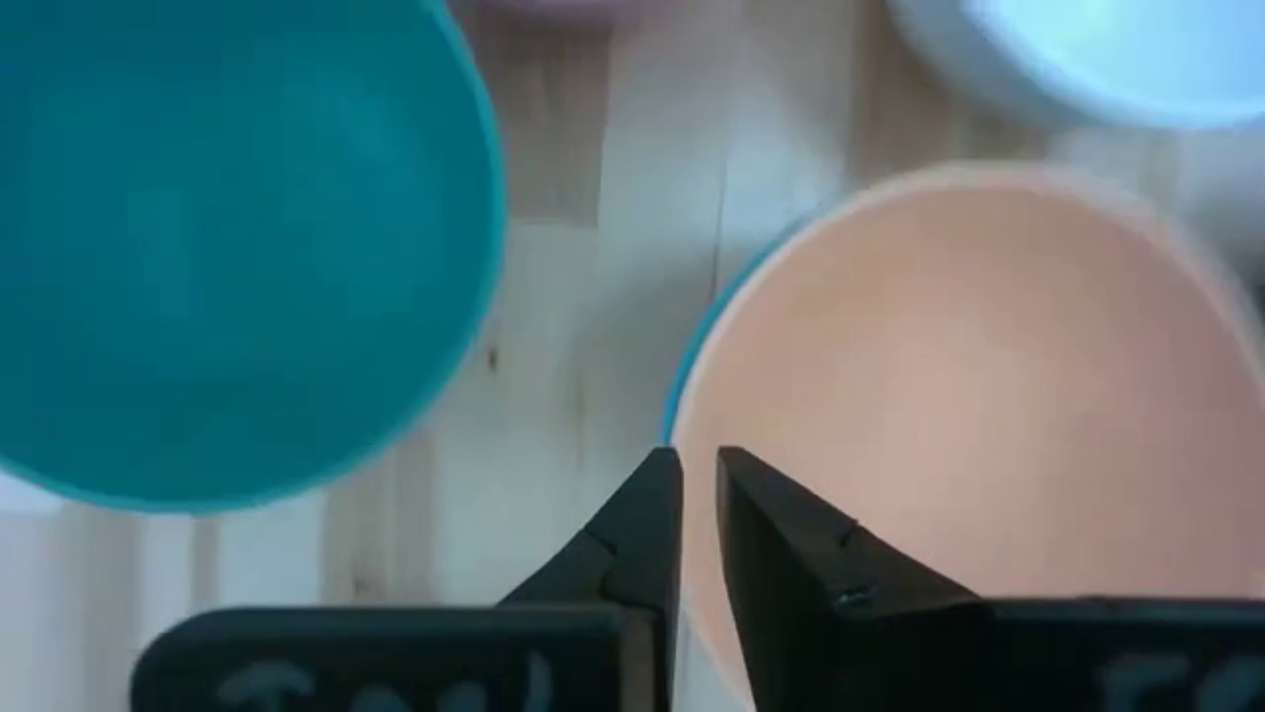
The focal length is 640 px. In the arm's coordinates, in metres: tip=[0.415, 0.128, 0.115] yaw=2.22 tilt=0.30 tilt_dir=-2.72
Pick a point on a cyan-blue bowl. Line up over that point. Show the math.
Cyan-blue bowl: at (252, 180)
Where the gripper would land: (640, 389)
Gap right in the image ≈ -0.125 m
Gap up in the image ≈ 0.069 m
Image right, in the arm's axes = (cos(yaw), sin(yaw)) = (cos(2.22), sin(2.22)) = (-0.605, 0.797)
Image up, in the arm's axes = (-sin(yaw), cos(yaw)) = (-0.797, -0.605)
Move = gap right × image right + gap up × image up = -0.125 × (-0.605, 0.797) + 0.069 × (-0.797, -0.605) = (0.021, -0.141) m
New position = tip + move = (0.415, 0.128) + (0.021, -0.141) = (0.436, -0.013) m
Length of the move = √(0.021² + (-0.141)²) = 0.143 m
Lined up before moving (within 0.02 m)? 0.143 ≥ 0.02, so no
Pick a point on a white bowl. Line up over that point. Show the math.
White bowl: at (1131, 62)
Where the gripper would land: (640, 389)
Gap right in the image ≈ 0.179 m
Gap up in the image ≈ 0.120 m
Image right, in the arm's axes = (cos(yaw), sin(yaw)) = (cos(2.22), sin(2.22)) = (-0.605, 0.797)
Image up, in the arm's axes = (-sin(yaw), cos(yaw)) = (-0.797, -0.605)
Move = gap right × image right + gap up × image up = 0.179 × (-0.605, 0.797) + 0.120 × (-0.797, -0.605) = (-0.204, 0.070) m
New position = tip + move = (0.415, 0.128) + (-0.204, 0.070) = (0.211, 0.198) m
Length of the move = √((-0.204)² + 0.070²) = 0.216 m
Lined up before moving (within 0.02 m)? 0.216 ≥ 0.02, so no
